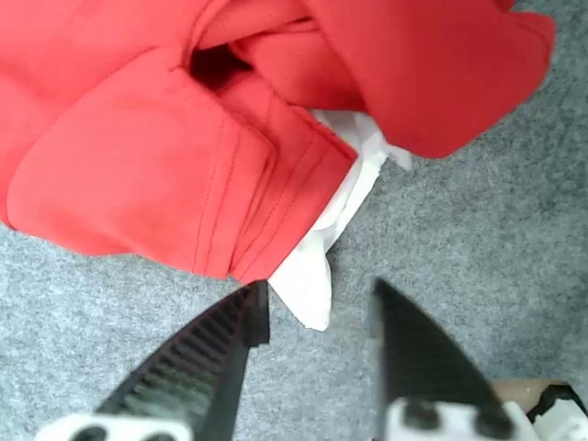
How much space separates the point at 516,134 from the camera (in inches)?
7.82

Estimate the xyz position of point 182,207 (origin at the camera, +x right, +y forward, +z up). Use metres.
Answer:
(-0.044, 0.166, 0.006)

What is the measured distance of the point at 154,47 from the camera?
12.3 centimetres

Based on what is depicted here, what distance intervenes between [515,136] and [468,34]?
10.4 centimetres

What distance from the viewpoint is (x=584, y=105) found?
19.2cm

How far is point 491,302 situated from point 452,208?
0.197 feet

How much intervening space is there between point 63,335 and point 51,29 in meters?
0.183

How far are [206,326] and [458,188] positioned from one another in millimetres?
152

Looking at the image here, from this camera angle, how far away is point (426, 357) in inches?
3.68

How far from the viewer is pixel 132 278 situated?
0.234 meters

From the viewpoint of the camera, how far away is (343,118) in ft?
0.490

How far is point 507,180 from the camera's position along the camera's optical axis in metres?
0.206

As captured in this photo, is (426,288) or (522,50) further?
(426,288)

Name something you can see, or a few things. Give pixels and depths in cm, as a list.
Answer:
- red shirt (138, 165): 15.0 cm
- white shirt (310, 280): 19.9 cm

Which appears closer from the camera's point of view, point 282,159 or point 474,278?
point 282,159

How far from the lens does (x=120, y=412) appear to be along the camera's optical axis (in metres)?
0.078

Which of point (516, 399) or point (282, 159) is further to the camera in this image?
point (516, 399)

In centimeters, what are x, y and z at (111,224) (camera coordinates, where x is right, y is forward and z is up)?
(-7.7, 17.8, -0.1)
